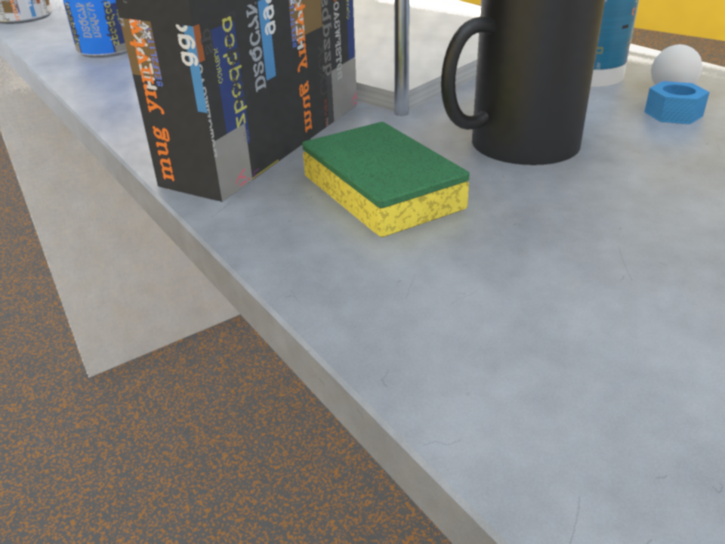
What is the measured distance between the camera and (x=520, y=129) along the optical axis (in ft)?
1.506

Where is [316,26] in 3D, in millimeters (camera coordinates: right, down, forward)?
(-34, -181, 491)

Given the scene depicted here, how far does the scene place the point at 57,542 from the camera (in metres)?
1.061

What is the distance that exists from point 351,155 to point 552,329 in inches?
7.12

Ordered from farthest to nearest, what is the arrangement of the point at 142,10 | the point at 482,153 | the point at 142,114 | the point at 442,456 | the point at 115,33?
the point at 115,33 > the point at 482,153 > the point at 142,114 > the point at 142,10 > the point at 442,456

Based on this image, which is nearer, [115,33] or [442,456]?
[442,456]

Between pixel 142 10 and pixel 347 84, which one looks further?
pixel 347 84

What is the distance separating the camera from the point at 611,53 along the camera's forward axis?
58.5 cm

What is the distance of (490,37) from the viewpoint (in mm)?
443

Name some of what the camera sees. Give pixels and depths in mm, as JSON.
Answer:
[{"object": "mug", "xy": [527, 78], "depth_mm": 439}, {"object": "ball", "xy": [677, 65], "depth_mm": 554}]

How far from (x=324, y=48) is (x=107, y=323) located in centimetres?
100.4

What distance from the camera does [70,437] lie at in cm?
124.2

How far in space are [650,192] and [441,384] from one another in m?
0.231

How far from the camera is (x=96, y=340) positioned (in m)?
1.347

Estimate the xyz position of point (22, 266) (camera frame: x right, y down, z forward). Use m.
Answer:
(-0.883, -0.015, 1.733)

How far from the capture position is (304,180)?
46.3cm

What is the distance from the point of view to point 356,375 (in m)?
0.300

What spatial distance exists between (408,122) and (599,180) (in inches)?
6.51
